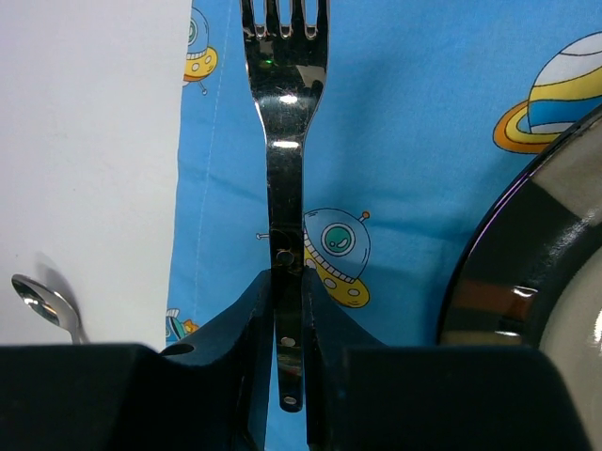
1. i need the depth for pixel (386, 195)
(Unit: cm) Just the number.
15
2. How far does the camera sit from pixel (68, 315) in cm? Just the number.
30
3. I want to know how far pixel (195, 60) is from the camera. (Unit: cm) Just the number.
19
4. Work out how far pixel (139, 187) is from the camera's viewpoint. (Unit: cm) Just the number.
23
5. Compared with pixel (518, 198), is pixel (373, 249) closer to the camera?
No
6. What's the distance to pixel (290, 390) from the camera position in cm? Just the number.
15
